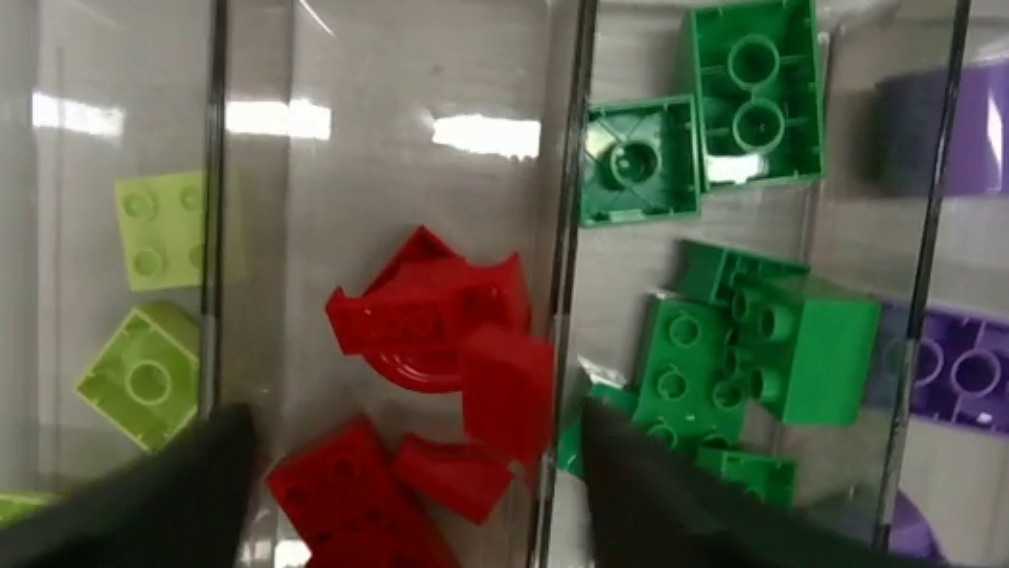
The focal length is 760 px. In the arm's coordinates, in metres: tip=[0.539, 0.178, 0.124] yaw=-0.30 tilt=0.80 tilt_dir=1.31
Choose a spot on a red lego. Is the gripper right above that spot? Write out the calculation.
Red lego: at (463, 476)
Going straight down, the gripper lands at: (430, 377)
Gap right in the image ≈ 0.009 m
Gap up in the image ≈ -0.032 m
Image right, in the arm's axes = (cos(yaw), sin(yaw)) = (cos(-0.30), sin(-0.30)) = (0.955, -0.296)
Image up, in the arm's axes = (-sin(yaw), cos(yaw)) = (0.296, 0.955)
Move = gap right * image right + gap up * image up = 0.009 * (0.955, -0.296) + (-0.032) * (0.296, 0.955) = (-0.001, -0.033) m
Goal = tip + move = (0.539, 0.178) + (-0.001, -0.033) = (0.538, 0.145) m
Distance to move = sqrt((-0.001)^2 + (-0.033)^2) = 0.033 m
Lined up (within 0.02 m)? 0.033 >= 0.02, so no
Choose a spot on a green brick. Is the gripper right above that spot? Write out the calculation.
Green brick: at (641, 160)
Going straight down, the gripper lands at: (430, 377)
Gap right in the image ≈ 0.056 m
Gap up in the image ≈ 0.056 m
Image right, in the arm's axes = (cos(yaw), sin(yaw)) = (cos(-0.30), sin(-0.30)) = (0.955, -0.296)
Image up, in the arm's axes = (-sin(yaw), cos(yaw)) = (0.296, 0.955)
Move = gap right * image right + gap up * image up = 0.056 * (0.955, -0.296) + 0.056 * (0.296, 0.955) = (0.070, 0.037) m
Goal = tip + move = (0.539, 0.178) + (0.070, 0.037) = (0.609, 0.215) m
Distance to move = sqrt(0.070^2 + 0.037^2) = 0.079 m
Lined up (within 0.02 m)? 0.079 >= 0.02, so no
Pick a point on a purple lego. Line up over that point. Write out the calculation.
Purple lego: at (1000, 148)
Going straight down, the gripper lands at: (430, 377)
Gap right in the image ≈ 0.138 m
Gap up in the image ≈ 0.056 m
Image right, in the arm's axes = (cos(yaw), sin(yaw)) = (cos(-0.30), sin(-0.30)) = (0.955, -0.296)
Image up, in the arm's axes = (-sin(yaw), cos(yaw)) = (0.296, 0.955)
Move = gap right * image right + gap up * image up = 0.138 * (0.955, -0.296) + 0.056 * (0.296, 0.955) = (0.148, 0.013) m
Goal = tip + move = (0.539, 0.178) + (0.148, 0.013) = (0.687, 0.191) m
Distance to move = sqrt(0.148^2 + 0.013^2) = 0.149 m
Lined up before the move (within 0.02 m)? 0.149 >= 0.02, so no
